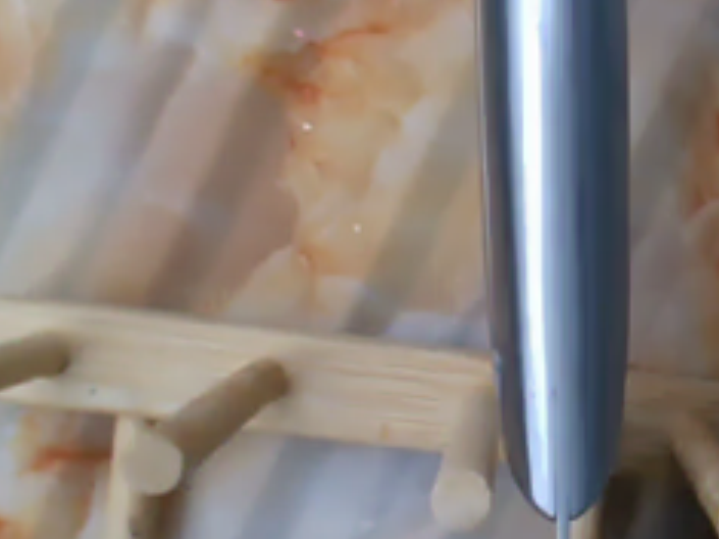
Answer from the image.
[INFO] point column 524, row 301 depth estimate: 15.1 cm
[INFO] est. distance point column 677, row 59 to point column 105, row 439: 14.8 cm
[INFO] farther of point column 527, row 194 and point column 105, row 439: Point column 105, row 439
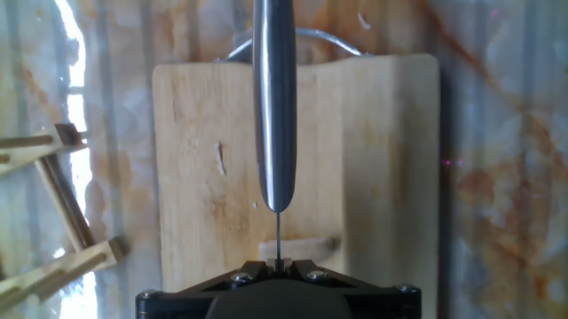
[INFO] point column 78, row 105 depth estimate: 35.7 cm
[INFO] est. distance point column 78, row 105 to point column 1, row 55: 8.2 cm
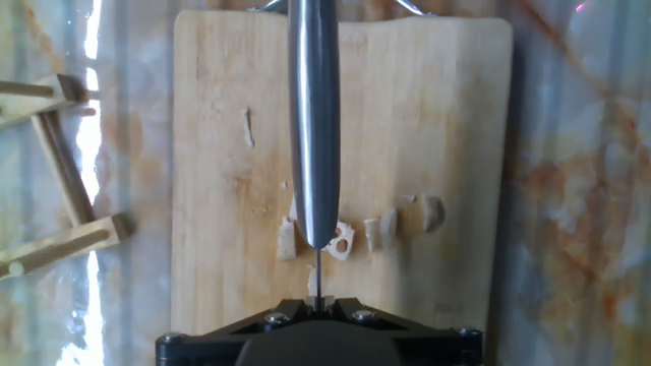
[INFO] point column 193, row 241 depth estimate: 34.1 cm
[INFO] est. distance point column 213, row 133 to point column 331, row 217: 19.8 cm
